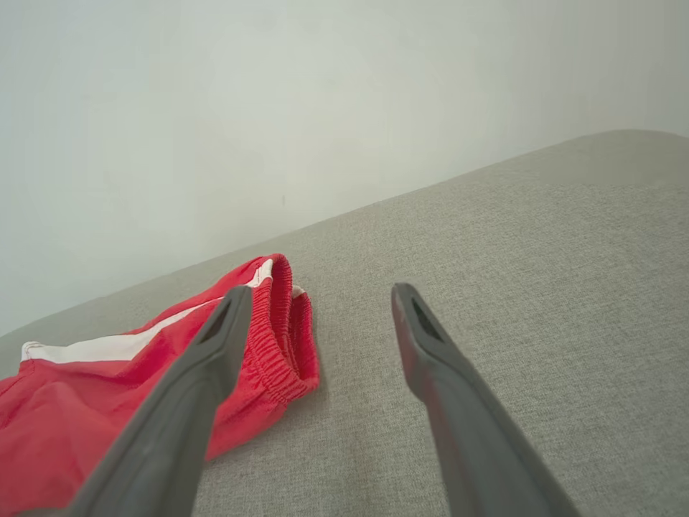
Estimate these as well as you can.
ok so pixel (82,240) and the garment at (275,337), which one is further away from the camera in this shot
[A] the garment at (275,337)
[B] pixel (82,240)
[B] pixel (82,240)
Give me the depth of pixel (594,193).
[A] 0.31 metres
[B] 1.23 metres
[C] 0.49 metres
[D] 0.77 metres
[A] 0.31 metres
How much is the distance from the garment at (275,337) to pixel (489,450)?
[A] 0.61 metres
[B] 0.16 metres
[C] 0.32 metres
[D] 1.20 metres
[B] 0.16 metres
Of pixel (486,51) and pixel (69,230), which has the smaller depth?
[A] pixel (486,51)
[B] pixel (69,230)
[A] pixel (486,51)
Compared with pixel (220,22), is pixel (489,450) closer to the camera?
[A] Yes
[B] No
[A] Yes
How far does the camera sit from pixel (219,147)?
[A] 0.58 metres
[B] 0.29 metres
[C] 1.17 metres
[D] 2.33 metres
[A] 0.58 metres
